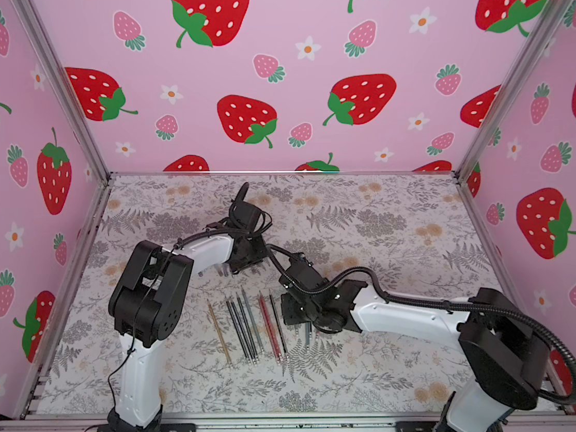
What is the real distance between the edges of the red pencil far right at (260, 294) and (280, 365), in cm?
17.6
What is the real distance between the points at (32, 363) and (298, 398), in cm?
63.5
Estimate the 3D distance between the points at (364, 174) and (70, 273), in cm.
94.4
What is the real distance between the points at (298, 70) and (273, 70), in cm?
6.6
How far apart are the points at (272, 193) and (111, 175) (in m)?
0.550
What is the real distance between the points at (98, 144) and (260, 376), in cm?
84.3
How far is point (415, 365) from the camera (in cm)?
85.8
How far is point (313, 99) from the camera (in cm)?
107.2
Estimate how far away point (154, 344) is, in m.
0.565
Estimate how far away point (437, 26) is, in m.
0.913
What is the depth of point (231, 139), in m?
1.174
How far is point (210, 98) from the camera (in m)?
1.072
